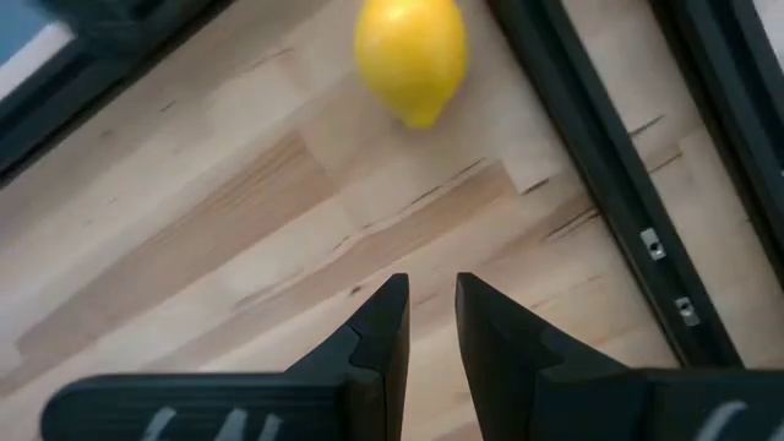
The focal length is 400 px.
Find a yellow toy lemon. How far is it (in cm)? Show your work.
Pixel: (409, 43)
Endpoints: (358, 63), (466, 63)
Size in the image = 466 - 358 = 108 px
Physical size ~ 4.2 cm
Distance = focal length * physical size / size in the image = 400 * 4.2 / 108 = 15.6 cm
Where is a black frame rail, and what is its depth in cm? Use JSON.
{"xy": [543, 38], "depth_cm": 15.6}
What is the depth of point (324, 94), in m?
0.190
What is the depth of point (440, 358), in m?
0.215
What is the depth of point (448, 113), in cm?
18.5
